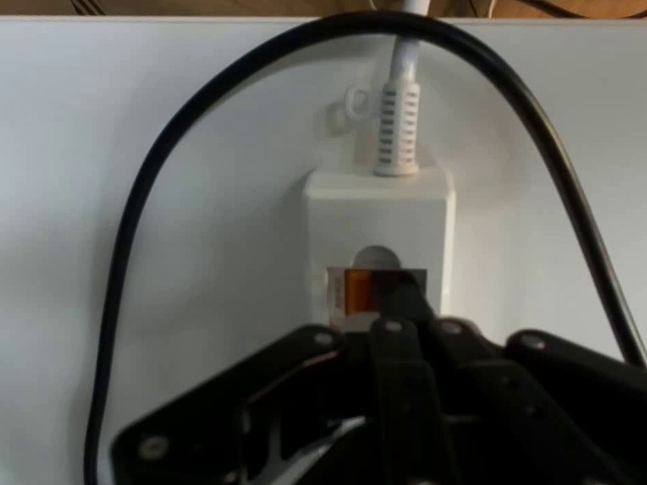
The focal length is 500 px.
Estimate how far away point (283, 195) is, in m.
0.20
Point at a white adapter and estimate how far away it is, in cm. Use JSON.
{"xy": [378, 217], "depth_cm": 15.9}
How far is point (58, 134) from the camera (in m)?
0.21
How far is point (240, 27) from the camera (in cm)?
18.2
